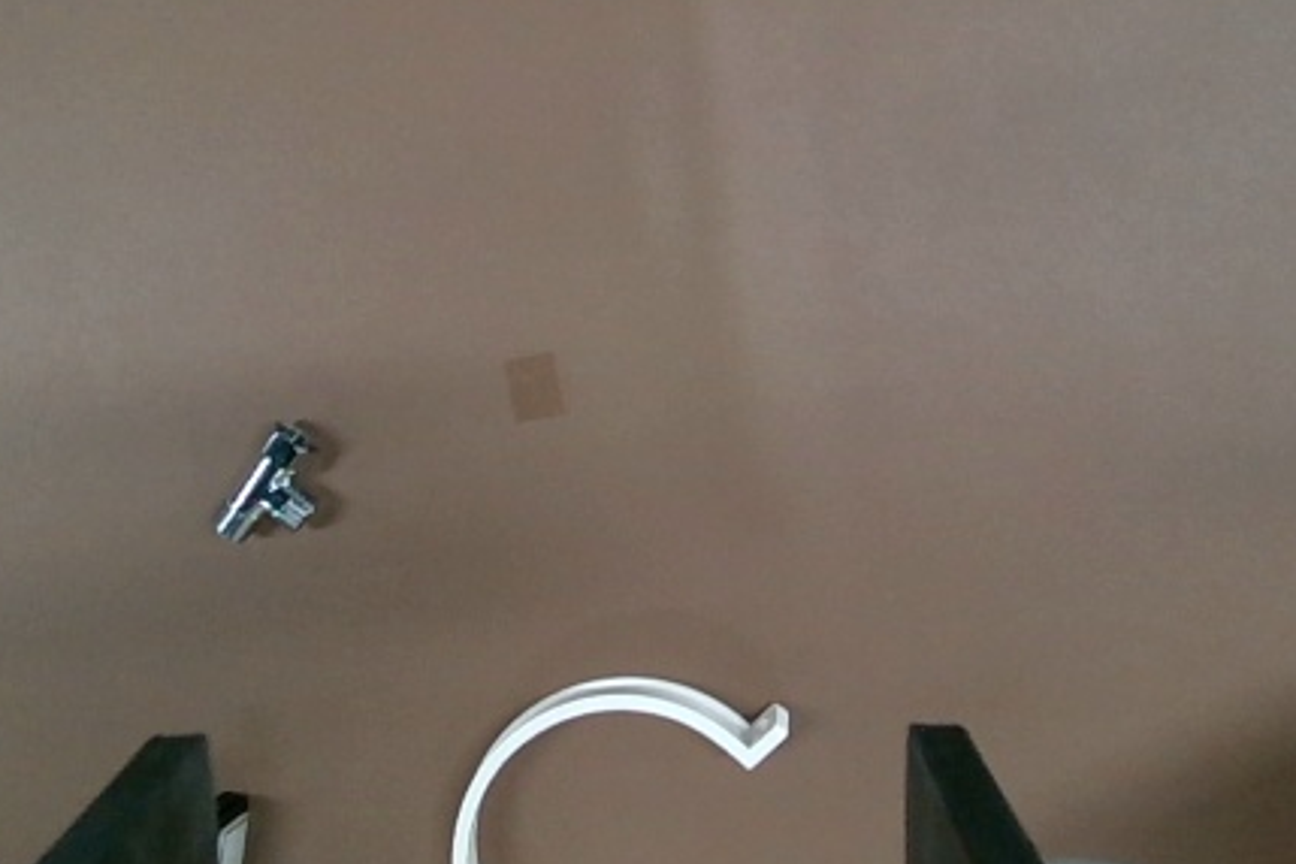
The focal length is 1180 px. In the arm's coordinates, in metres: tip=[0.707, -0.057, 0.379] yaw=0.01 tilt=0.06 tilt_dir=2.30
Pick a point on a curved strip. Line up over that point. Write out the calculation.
Curved strip: at (472, 847)
Going straight down, the gripper lands at: (651, 403)
Gap right in the image ≈ -0.086 m
Gap up in the image ≈ -0.207 m
Image right, in the arm's axes = (cos(yaw), sin(yaw)) = (cos(0.01), sin(0.01)) = (1.000, 0.010)
Image up, in the arm's axes = (-sin(yaw), cos(yaw)) = (-0.010, 1.000)
Move = gap right × image right + gap up × image up = -0.086 × (1.000, 0.010) + (-0.207) × (-0.010, 1.000) = (-0.084, -0.208) m
Goal = tip + move = (0.707, -0.057) + (-0.084, -0.208) = (0.623, -0.265) m
Length of the move = √((-0.084)² + (-0.208)²) = 0.224 m
Already lined up (within 0.02 m)? 0.224 ≥ 0.02, so no
